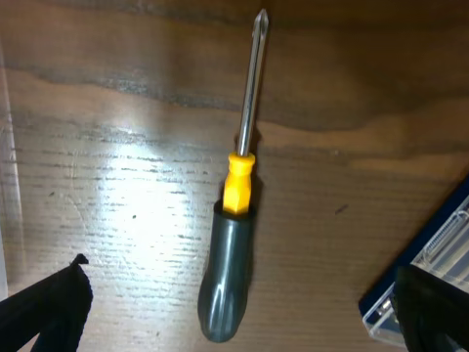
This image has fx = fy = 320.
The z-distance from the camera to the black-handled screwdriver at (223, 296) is 143 millimetres.
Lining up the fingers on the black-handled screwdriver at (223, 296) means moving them 7 millimetres to the left and 39 millimetres down.
